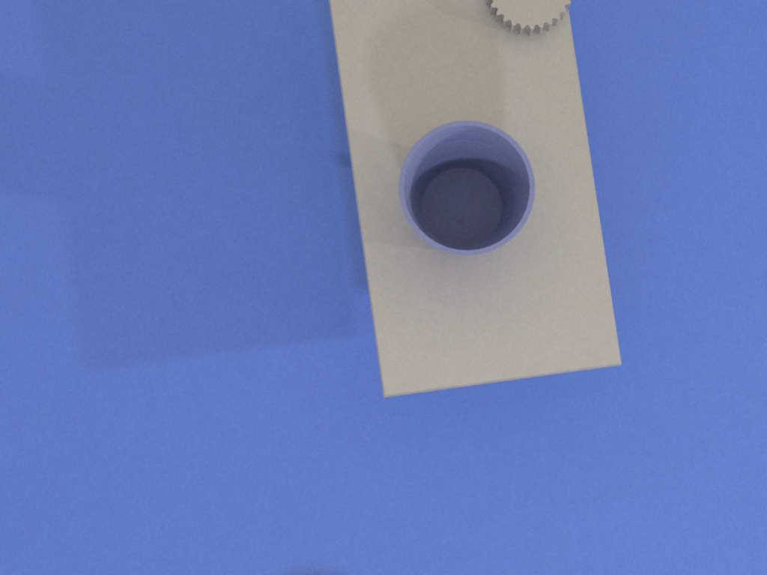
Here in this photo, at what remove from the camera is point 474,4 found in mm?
1372

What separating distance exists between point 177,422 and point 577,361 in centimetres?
26.5

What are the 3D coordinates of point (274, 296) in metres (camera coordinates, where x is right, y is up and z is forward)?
(-0.070, -0.006, 1.441)

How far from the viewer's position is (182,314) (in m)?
1.439

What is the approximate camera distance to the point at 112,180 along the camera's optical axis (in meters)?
1.448

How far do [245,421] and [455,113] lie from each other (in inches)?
9.52

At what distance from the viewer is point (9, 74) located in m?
1.456

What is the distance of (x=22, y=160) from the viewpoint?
1.449 metres

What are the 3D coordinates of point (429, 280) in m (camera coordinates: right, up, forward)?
(0.028, 0.004, 1.353)

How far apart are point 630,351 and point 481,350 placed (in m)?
0.133

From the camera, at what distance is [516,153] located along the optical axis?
1283 millimetres

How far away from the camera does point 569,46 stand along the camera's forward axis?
136.9 centimetres

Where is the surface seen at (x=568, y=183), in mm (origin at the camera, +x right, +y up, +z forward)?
(112, 63, 1360)

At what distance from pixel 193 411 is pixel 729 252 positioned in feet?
1.177

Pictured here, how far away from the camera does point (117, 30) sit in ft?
4.787

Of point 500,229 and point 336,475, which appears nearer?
point 500,229

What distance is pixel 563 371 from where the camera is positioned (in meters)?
1.348

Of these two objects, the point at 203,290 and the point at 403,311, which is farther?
the point at 203,290

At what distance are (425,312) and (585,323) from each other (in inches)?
3.81

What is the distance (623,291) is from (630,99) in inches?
4.95
